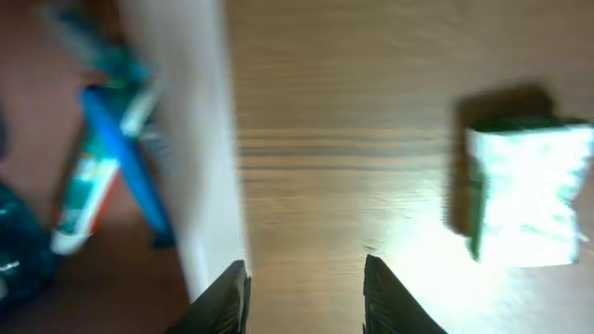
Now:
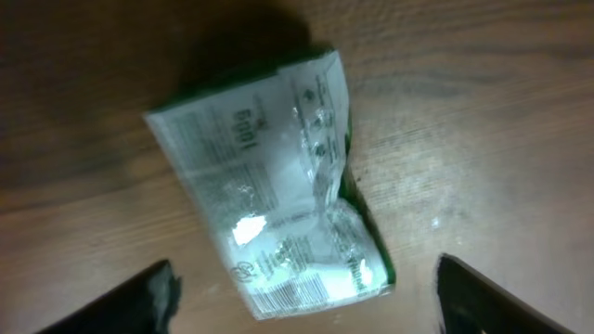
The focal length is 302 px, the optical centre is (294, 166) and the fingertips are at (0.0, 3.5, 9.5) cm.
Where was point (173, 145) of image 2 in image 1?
[497, 152]
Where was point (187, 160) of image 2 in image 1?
[501, 161]
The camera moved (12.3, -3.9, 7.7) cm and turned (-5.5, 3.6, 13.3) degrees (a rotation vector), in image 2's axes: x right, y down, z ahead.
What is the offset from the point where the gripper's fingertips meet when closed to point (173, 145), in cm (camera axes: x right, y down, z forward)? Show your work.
Same point in image 1: (497, 152)
Lens distortion: small
With the camera's turn undone = (497, 152) rotated by (5.5, -3.6, -13.3) degrees = (462, 81)
Parallax in x = 462 - 173 = 289 px
Pixels from centre = 462 - 294 = 168 px
Depth = (focal length * move right - pixels from centre * move ahead) / parallax = (302 * 12.3 - 168 * 7.7) / 289 = (3714.6 - 1293.6) / 289 = 2421 / 289 = 8.4 cm
Right of the camera = (x - centre x) * depth / focal length = (173 - 294) * 8.4 / 302 = -3.4 cm
Down from the camera = (y - centre y) * depth / focal length = (145 - 166) * 8.4 / 302 = -0.6 cm
Offset = (right, down, depth) - fingertips = (-3.4, -0.6, 8.4) - (0.0, 3.5, 9.5) = (-3.4, -4.1, -1.1) cm
Would closing now pinch that exact spot? no
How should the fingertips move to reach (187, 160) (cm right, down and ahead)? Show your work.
Same point in image 1: (501, 161)
Lens distortion: small
With the camera's turn undone = (501, 161) rotated by (5.5, -3.6, -13.3) degrees = (467, 89)
Parallax in x = 467 - 187 = 280 px
Pixels from centre = 467 - 294 = 173 px
Depth = (focal length * move right - pixels from centre * move ahead) / parallax = (302 * 12.3 - 173 * 7.7) / 280 = (3714.6 - 1332.1) / 280 = 2382.5 / 280 = 8.5 cm
Right of the camera = (x - centre x) * depth / focal length = (187 - 294) * 8.5 / 302 = -3.0 cm
Down from the camera = (y - centre y) * depth / focal length = (160 - 166) * 8.5 / 302 = -0.2 cm
Offset = (right, down, depth) - fingertips = (-3.0, -0.2, 8.5) - (0.0, 3.5, 9.5) = (-3.0, -3.7, -1.0) cm
Would closing now pinch that exact spot? no
